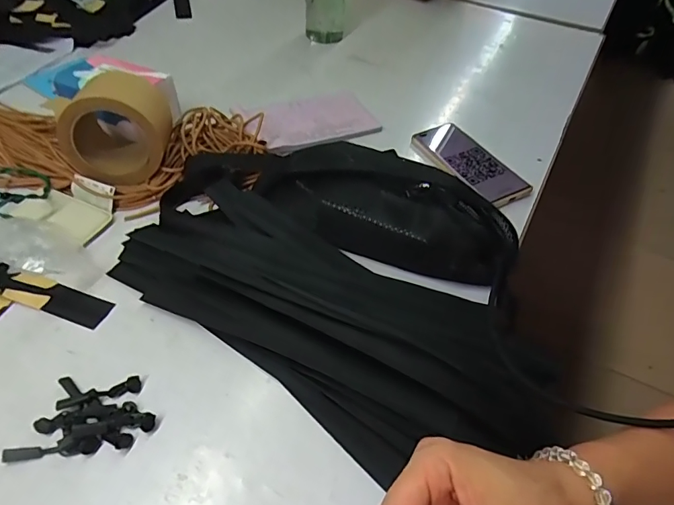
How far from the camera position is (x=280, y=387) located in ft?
1.216

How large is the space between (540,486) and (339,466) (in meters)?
0.154

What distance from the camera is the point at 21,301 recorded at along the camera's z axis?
406 mm

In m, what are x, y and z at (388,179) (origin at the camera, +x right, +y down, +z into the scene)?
(0.053, -0.074, 0.448)

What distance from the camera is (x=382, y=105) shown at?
36.47 inches

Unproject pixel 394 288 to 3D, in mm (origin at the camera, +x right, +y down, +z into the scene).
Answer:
(57, 36, 441)

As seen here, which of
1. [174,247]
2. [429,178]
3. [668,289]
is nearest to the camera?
[174,247]

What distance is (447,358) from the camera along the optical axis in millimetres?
386

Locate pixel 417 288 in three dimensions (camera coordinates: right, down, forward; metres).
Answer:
(0.081, 0.036, 0.444)

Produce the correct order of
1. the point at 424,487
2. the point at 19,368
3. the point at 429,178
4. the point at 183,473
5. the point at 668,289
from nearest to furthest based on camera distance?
the point at 424,487 → the point at 183,473 → the point at 19,368 → the point at 429,178 → the point at 668,289

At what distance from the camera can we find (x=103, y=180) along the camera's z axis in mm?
497

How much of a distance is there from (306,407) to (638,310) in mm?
1952

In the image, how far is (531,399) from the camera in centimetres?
37.1

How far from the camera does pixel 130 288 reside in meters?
0.422

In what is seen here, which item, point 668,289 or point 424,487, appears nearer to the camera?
point 424,487

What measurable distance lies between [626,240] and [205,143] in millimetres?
1733

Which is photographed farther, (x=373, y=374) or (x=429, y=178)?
(x=429, y=178)

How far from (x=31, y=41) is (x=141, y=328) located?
0.629 meters

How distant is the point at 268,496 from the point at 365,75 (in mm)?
732

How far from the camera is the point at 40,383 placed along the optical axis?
358 mm

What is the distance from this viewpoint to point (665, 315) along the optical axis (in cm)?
181.6

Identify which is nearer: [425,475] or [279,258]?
[425,475]

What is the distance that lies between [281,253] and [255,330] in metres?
0.096
